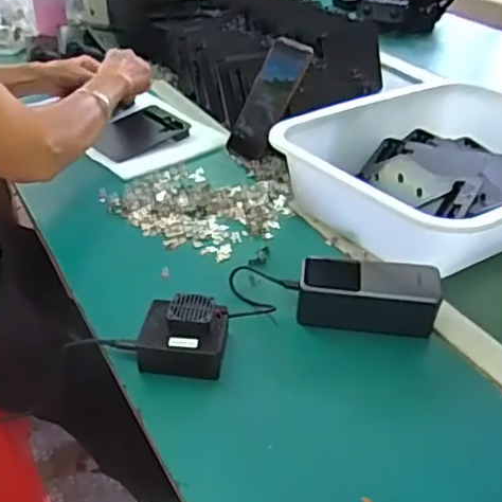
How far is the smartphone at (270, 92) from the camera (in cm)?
85.0
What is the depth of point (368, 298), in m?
0.569
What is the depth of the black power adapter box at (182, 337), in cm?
56.4
